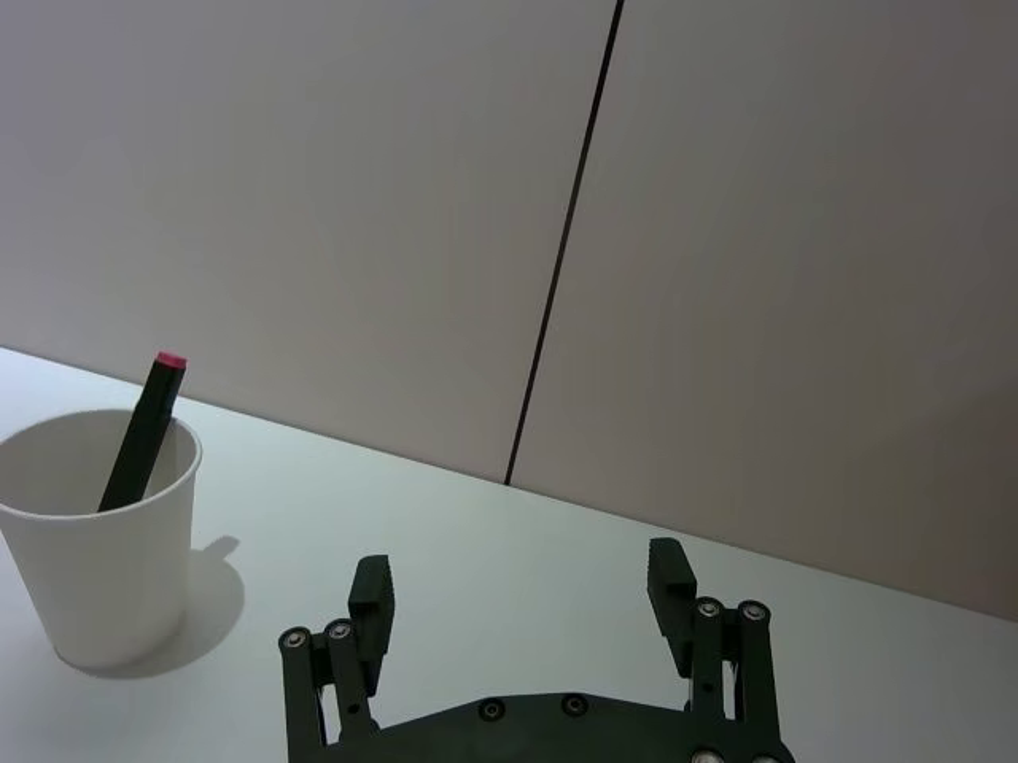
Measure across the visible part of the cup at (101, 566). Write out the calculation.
Physical span ≈ 13.6 cm
Edges: (101, 410), (101, 668)
Apparent span = 668 - 410 = 258 px
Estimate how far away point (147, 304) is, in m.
0.516
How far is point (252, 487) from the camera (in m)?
0.471
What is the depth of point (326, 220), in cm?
44.9
